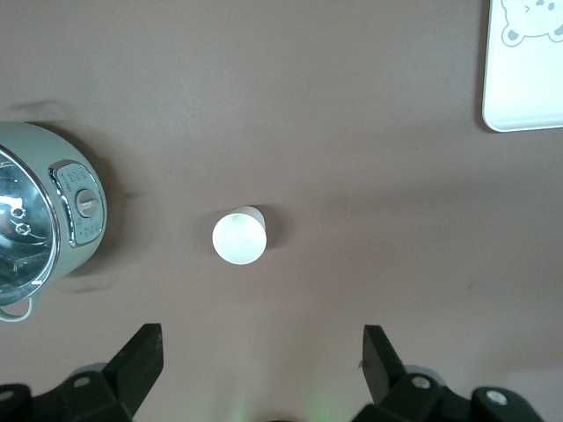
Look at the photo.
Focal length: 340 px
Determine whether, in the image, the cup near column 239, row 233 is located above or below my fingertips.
Above.
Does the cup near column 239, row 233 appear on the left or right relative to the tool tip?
Left.
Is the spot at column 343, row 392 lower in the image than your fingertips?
Yes.
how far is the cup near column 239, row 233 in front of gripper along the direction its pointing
308 mm.
